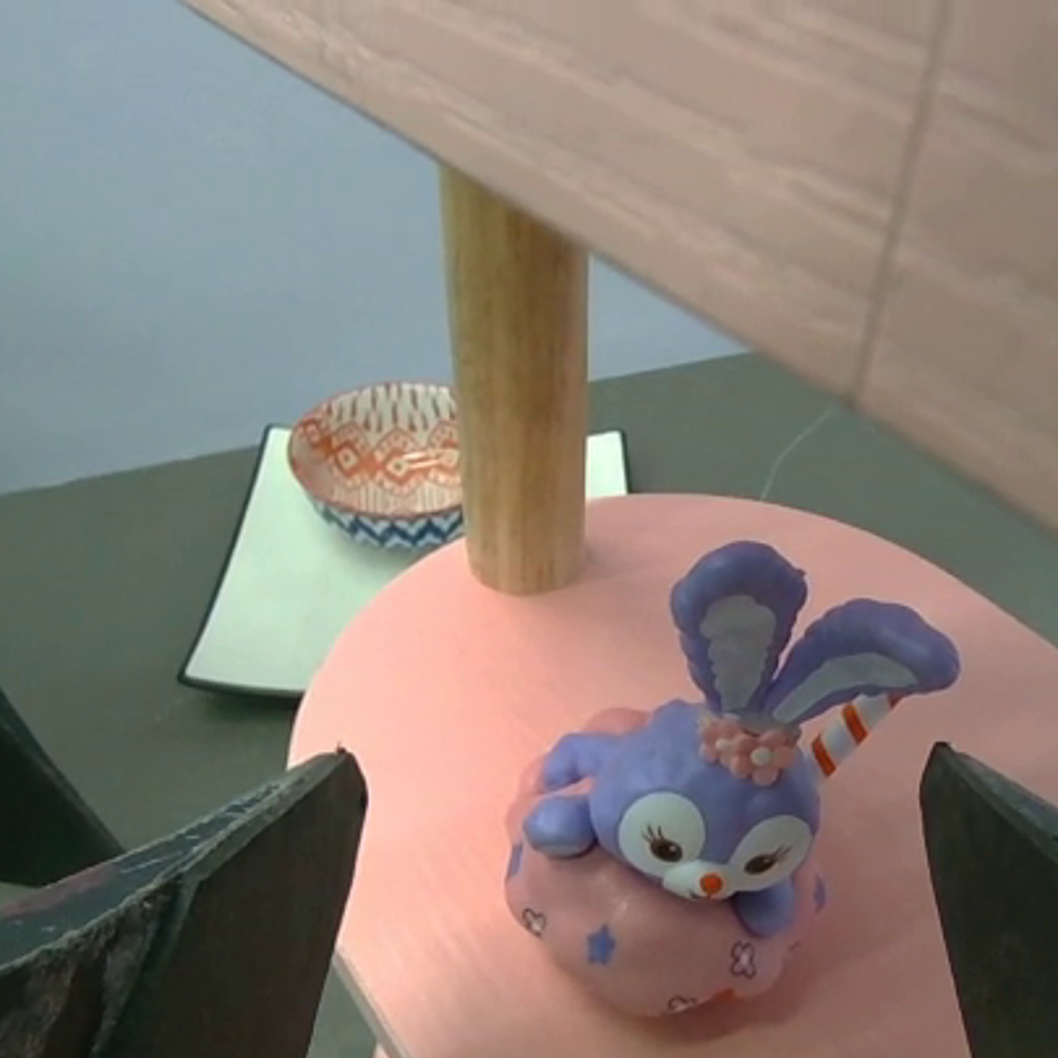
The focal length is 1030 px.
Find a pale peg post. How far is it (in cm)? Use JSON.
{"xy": [515, 272], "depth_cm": 19.9}
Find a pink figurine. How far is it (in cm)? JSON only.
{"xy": [664, 881], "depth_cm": 15.5}
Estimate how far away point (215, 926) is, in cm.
9.9
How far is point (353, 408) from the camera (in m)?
0.563
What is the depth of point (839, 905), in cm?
19.3
